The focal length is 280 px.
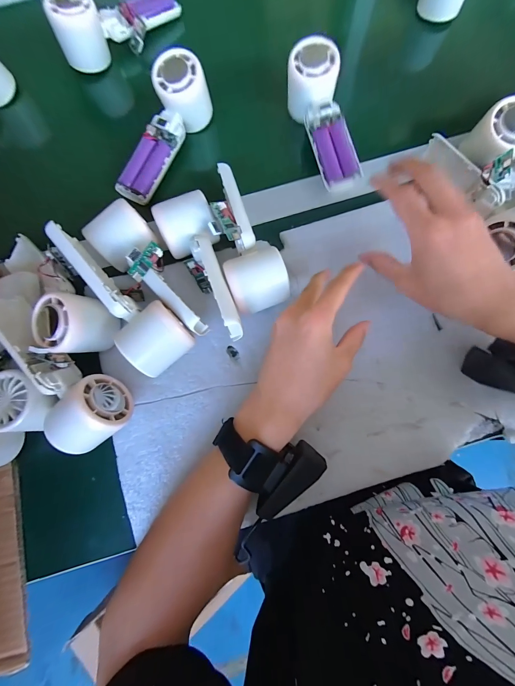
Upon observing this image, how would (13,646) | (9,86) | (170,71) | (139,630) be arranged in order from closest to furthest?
1. (139,630)
2. (13,646)
3. (170,71)
4. (9,86)

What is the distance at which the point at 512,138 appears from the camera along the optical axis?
0.287 metres

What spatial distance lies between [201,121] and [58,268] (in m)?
0.247

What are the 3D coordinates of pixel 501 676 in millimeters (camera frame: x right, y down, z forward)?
(124, 170, 144)

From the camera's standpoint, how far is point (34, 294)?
0.297 metres

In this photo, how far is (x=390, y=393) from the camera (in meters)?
0.287

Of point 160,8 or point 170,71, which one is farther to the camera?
point 160,8

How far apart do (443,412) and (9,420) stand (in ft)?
1.317

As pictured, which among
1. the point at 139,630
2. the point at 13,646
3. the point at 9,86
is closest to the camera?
the point at 139,630

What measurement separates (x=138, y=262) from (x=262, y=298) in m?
0.117

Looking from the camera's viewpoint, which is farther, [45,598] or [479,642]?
[45,598]

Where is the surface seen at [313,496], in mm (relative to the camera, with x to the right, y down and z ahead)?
(54, 149, 275)

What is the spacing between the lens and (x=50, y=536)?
0.975 ft

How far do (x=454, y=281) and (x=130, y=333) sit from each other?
0.898 feet

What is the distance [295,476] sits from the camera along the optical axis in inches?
9.61

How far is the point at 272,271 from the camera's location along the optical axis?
259 millimetres

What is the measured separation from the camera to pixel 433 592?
207 mm

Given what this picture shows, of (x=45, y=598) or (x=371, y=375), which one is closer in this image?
(x=371, y=375)

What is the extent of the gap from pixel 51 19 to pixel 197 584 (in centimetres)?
61.0

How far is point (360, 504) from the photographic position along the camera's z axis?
0.327 metres

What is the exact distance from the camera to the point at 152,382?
29.6 centimetres

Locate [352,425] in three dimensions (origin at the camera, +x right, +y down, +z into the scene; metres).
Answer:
(0.096, 0.083, 0.285)

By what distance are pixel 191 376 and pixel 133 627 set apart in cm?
19.9
